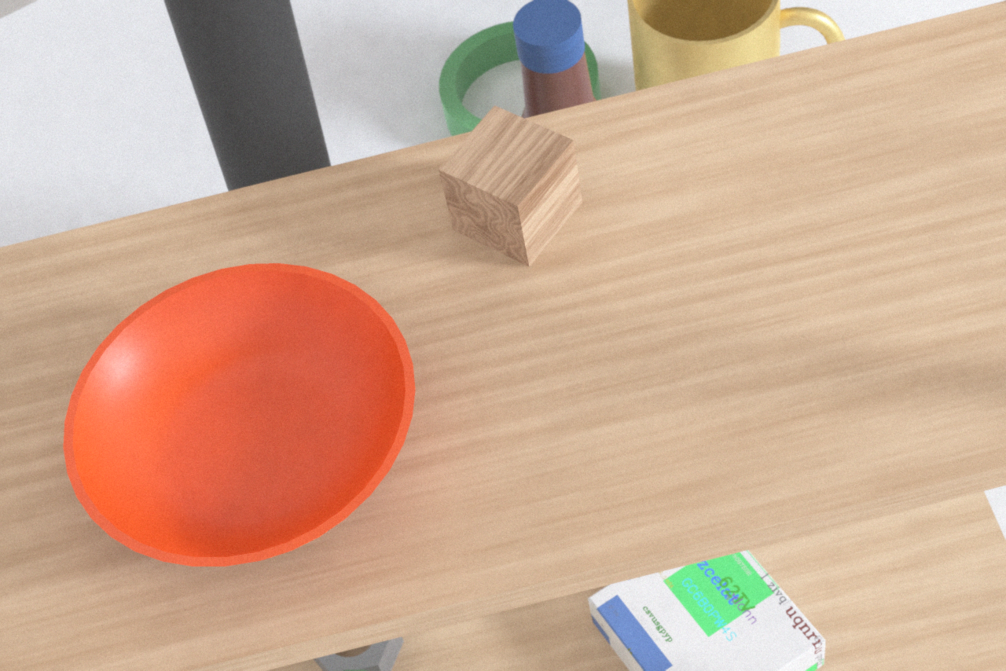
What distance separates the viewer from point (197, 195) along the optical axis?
1011 millimetres

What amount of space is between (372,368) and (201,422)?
0.190 feet

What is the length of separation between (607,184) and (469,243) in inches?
2.03

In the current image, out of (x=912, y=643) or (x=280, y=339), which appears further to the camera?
(x=912, y=643)

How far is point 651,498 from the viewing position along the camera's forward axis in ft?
1.639

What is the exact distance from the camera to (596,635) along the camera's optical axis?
79.9cm

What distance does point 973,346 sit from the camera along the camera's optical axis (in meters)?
0.515

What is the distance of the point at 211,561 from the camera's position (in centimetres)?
47.9

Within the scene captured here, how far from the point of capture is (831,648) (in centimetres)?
78.0

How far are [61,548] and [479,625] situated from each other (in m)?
0.327

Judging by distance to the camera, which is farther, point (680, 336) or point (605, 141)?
point (605, 141)

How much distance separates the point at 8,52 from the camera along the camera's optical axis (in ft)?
3.627

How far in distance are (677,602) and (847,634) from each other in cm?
8.3

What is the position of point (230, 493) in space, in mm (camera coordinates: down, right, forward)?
(49, -84, 515)

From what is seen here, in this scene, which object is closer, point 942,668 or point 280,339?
point 280,339

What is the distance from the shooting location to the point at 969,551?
2.621ft

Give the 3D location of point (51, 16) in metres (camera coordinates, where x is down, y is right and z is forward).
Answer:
(-0.213, -0.302, 1.120)
